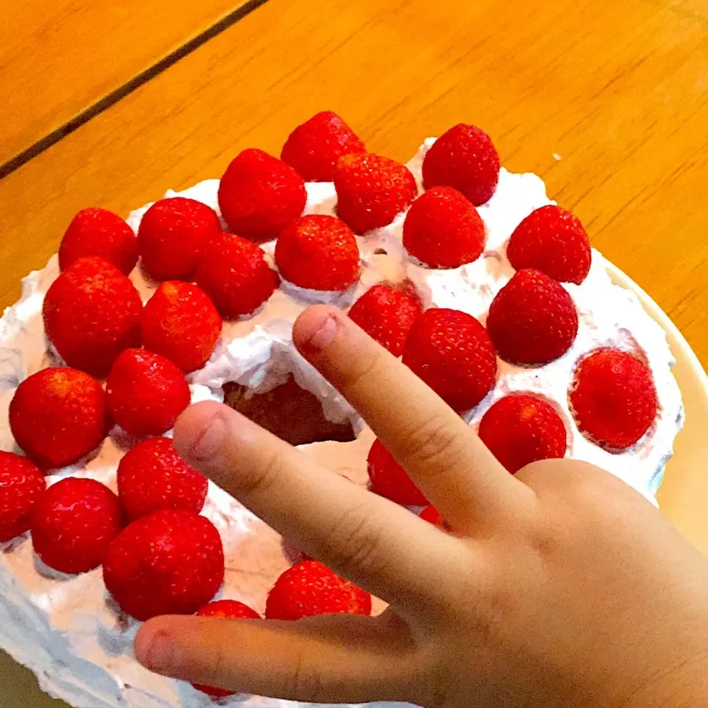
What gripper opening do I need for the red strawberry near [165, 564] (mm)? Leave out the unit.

26

